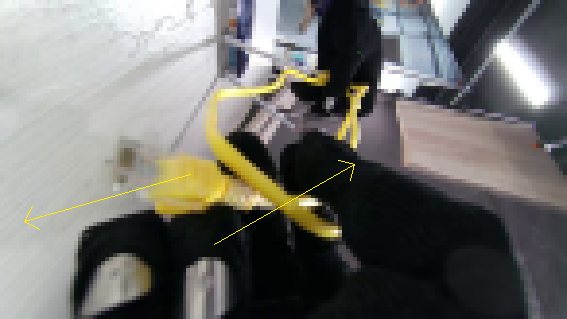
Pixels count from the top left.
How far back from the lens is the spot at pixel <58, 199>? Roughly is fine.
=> It's 9in away.
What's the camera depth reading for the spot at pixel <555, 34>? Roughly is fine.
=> 112in, roughly.
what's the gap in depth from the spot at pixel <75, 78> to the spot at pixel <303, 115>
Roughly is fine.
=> Approximately 28in.
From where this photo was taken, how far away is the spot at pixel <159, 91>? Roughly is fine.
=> The depth is 13in.
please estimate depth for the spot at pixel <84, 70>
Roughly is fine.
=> Around 9in.
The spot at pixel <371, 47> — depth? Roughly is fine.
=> Estimated at 11in.
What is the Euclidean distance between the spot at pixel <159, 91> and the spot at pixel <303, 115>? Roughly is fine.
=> Estimated: 25in.
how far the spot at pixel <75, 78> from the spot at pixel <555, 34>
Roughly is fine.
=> ~182in
